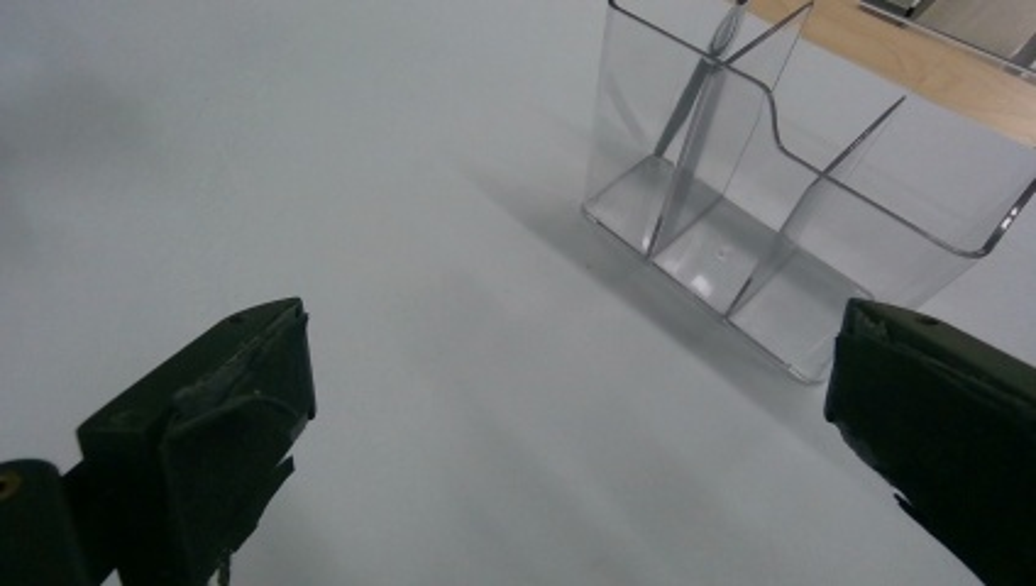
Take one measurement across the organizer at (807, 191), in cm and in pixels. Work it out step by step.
Physical span ≈ 12.3 cm
Edges: (601, 61), (944, 282)
Span in pixels = √((944 - 601)² + (282 - 61)²) = 408 px
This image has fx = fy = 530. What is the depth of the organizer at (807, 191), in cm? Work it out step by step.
Depth = focal length · physical span / span in pixels = 530 · 12.3 / 408 = 16.0 cm
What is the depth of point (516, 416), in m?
0.201
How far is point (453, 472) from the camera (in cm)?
19.0
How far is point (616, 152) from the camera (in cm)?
20.9
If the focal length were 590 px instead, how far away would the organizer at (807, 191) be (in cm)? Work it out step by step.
Depth = focal length · physical span / span in pixels = 590 · 12.3 / 408 = 17.8 cm
